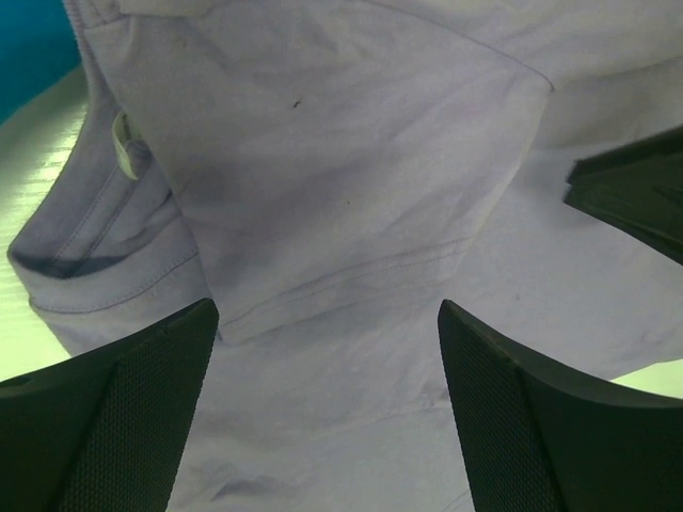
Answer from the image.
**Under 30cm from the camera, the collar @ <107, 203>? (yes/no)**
yes

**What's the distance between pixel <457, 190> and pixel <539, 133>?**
6cm

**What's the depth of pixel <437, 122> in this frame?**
21cm

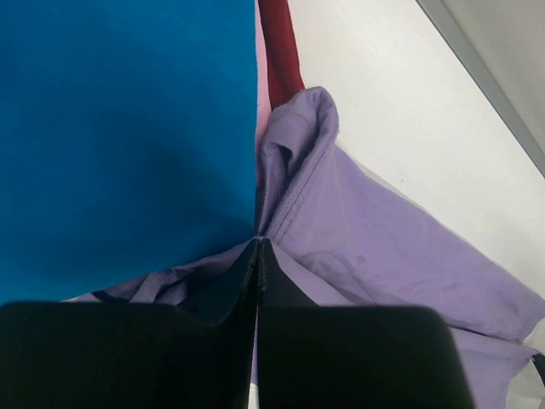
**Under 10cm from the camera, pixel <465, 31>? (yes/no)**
no

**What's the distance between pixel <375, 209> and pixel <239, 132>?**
19cm

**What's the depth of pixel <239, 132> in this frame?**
15cm

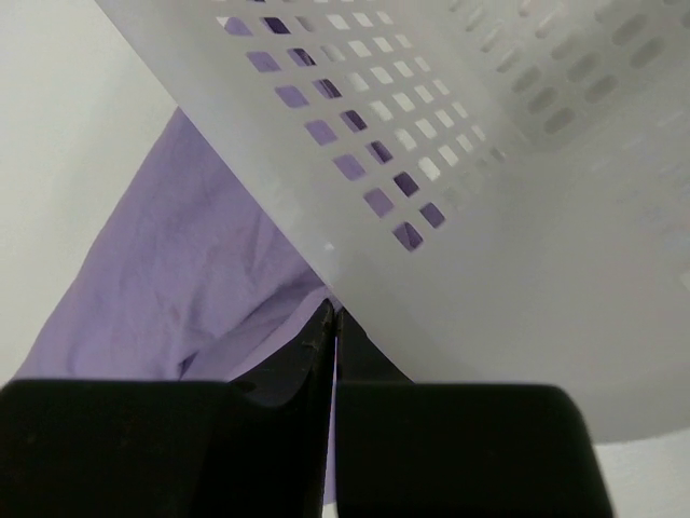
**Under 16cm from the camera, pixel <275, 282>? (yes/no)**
no

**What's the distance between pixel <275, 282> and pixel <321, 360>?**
12cm

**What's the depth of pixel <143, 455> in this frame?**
3cm

